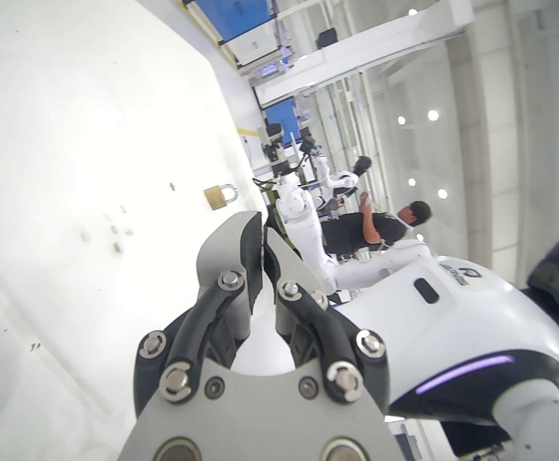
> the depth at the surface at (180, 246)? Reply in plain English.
It's about 0.3 meters away.
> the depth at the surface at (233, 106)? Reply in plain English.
It's about 3.6 meters away.
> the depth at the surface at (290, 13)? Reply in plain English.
It's about 4.3 meters away.
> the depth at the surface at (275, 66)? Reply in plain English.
It's about 4.6 meters away.
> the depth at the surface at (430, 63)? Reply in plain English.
It's about 3.9 meters away.
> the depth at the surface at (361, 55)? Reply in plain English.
It's about 4.2 meters away.
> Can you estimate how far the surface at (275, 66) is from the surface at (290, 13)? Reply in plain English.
I get 1.1 meters.
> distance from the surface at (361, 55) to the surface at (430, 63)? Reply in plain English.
I'd say 1.2 meters.
